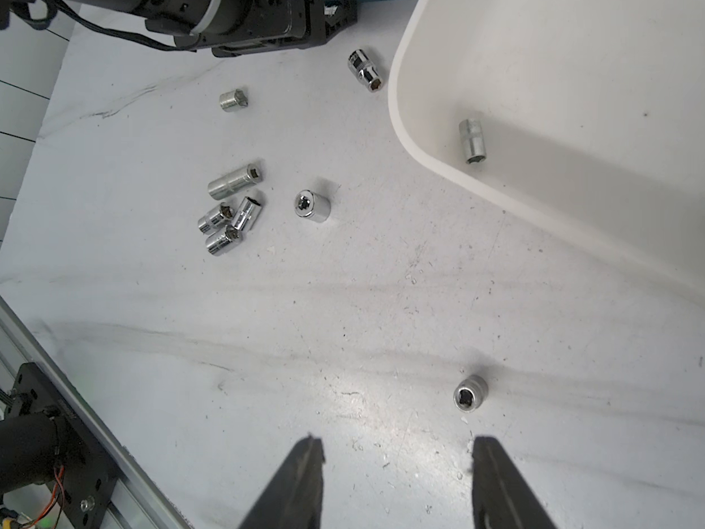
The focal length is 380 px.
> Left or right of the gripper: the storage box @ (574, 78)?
To center on the storage box @ (574, 78), the arm must translate right.
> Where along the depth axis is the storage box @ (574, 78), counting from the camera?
Measured from the camera, the storage box @ (574, 78) is 23.0 cm away.
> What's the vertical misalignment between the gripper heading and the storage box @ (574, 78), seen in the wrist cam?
In the gripper's own frame, the storage box @ (574, 78)'s up/down displacement from the approach line is 6.7 cm up.
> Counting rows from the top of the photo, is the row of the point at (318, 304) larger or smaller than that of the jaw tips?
The row number is smaller for the point at (318, 304).
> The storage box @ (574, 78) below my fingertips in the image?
No.
